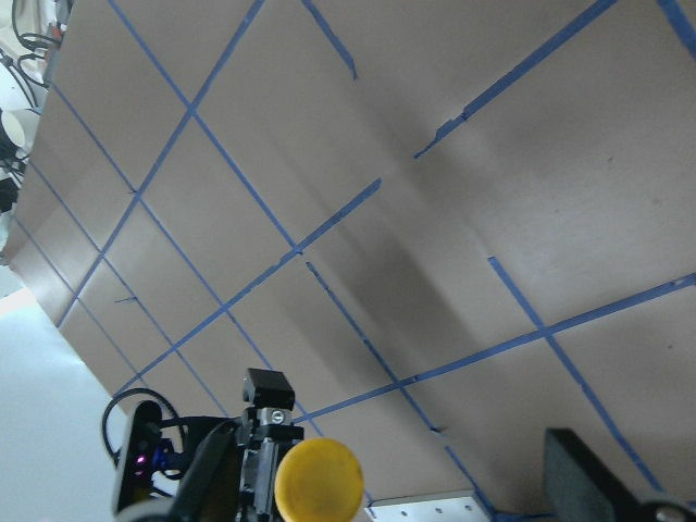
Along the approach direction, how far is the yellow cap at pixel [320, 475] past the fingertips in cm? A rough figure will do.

11 centimeters

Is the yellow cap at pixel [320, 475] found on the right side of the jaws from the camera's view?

No

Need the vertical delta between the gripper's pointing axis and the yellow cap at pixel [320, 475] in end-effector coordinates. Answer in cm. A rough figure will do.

Down by 7 centimeters

